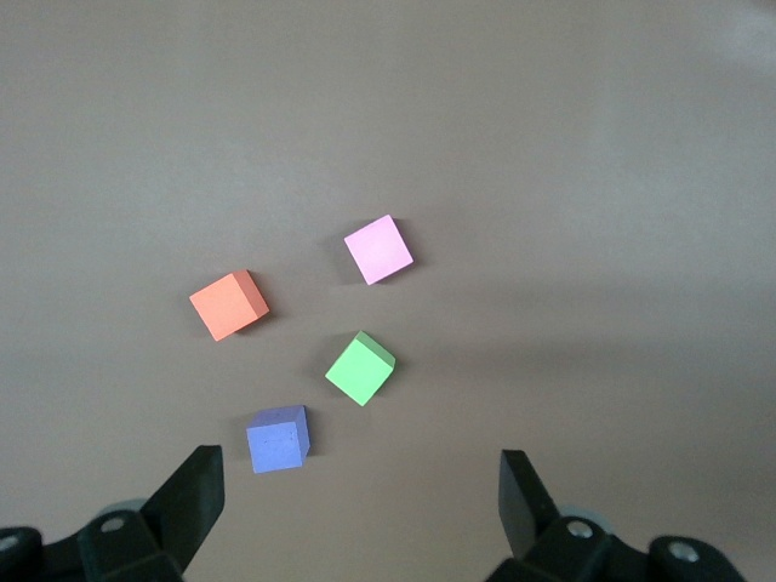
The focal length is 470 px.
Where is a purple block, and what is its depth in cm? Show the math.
Position in the image: (279, 439)
Opposite edges: (274, 409), (282, 468)
Size in the image = √((282 - 274)² + (468 - 409)²) = 60 px
True size ≈ 7.5 cm
Distance from the camera = focal length · true size / size in the image = 470 · 7.5 / 60 = 58.8 cm
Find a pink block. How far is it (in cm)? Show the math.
Position in the image: (378, 249)
Opposite edges: (366, 226), (391, 273)
Size in the image = √((391 - 366)² + (273 - 226)²) = 53 px
True size ≈ 6.2 cm
Distance from the camera = focal length · true size / size in the image = 470 · 6.2 / 53 = 55.0 cm
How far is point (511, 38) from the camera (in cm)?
57.9
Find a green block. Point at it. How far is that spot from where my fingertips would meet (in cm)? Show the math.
Where the fingertips would meet: pixel (362, 473), depth ≈ 16.4 cm
Green block: pixel (365, 364), depth ≈ 56.7 cm
Forward = object depth - fingertip depth = 56.7 - 16.4 = 40.3 cm
Right of the fingertips ≈ -2.1 cm
Down from the fingertips ≈ 2.0 cm
Straight-line distance = √(forward² + right² + down²) = √(40.3² + (-2.1)² + 2.0²) = 40.4 cm
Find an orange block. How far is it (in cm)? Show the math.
Position in the image: (230, 303)
Opposite edges: (203, 319), (257, 288)
Size in the image = √((257 - 203)² + (319 - 288)²) = 62 px
True size ≈ 7.5 cm
Distance from the camera = focal length · true size / size in the image = 470 · 7.5 / 62 = 56.9 cm
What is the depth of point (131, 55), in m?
0.58
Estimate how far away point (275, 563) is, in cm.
66.3
